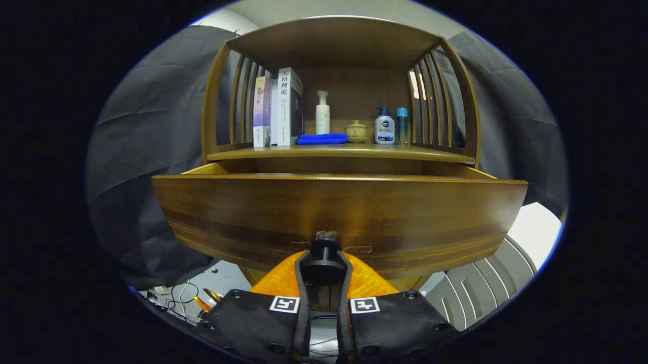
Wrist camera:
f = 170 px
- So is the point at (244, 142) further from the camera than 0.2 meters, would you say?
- Yep.
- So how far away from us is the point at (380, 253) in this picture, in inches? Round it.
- 6 inches.
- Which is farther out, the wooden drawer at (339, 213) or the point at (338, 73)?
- The point at (338, 73).
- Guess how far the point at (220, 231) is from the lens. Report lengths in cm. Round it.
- 16 centimeters.
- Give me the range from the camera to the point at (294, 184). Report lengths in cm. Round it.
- 13 centimeters.
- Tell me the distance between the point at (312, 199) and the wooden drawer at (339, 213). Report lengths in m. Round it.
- 0.03 meters.
